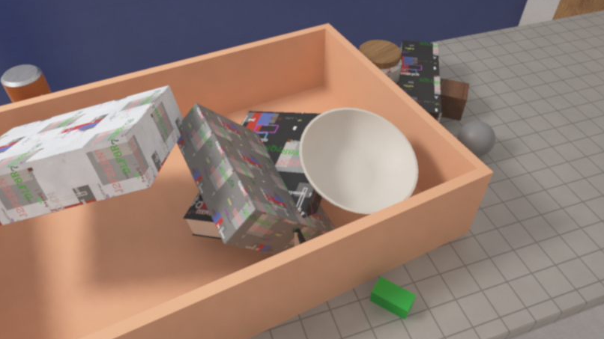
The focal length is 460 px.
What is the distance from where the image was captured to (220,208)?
49.7cm

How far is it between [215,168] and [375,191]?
20.3 centimetres

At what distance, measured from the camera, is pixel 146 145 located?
0.471m

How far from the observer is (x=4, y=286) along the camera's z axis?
573mm

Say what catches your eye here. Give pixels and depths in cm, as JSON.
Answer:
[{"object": "box", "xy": [76, 158], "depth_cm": 44.0}, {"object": "bowl", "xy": [357, 160], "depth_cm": 60.6}, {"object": "cube", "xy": [453, 98], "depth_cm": 76.7}]

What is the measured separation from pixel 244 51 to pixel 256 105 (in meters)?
0.113

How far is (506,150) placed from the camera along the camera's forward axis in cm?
74.2

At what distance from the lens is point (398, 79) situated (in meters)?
0.789

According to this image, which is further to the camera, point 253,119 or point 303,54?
point 303,54

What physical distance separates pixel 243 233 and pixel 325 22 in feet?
2.883

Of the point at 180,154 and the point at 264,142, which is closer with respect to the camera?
the point at 264,142

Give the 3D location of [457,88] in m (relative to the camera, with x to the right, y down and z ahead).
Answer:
(0.265, -0.138, 0.779)

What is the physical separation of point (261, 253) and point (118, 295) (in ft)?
0.584

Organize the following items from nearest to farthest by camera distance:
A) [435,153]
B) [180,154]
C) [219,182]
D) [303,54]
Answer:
[219,182] < [435,153] < [180,154] < [303,54]

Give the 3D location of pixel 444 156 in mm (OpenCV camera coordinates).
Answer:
(186, -17, 597)

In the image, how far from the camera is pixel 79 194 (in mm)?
458

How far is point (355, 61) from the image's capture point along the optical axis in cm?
72.5

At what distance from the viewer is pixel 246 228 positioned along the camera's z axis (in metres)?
0.478
